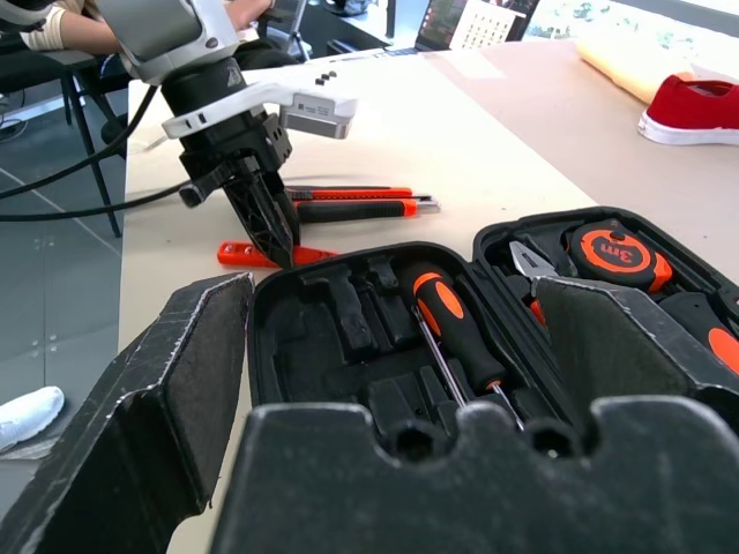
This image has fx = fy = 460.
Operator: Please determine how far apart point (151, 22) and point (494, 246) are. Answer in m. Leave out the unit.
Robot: 0.239
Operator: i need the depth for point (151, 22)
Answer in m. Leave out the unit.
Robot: 0.225
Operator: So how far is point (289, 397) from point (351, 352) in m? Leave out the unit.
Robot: 0.041
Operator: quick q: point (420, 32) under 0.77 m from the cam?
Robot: Nope.
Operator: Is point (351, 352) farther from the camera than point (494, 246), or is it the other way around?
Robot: point (494, 246)
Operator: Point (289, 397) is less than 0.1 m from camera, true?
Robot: Nope.
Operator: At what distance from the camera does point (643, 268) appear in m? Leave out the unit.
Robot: 0.291
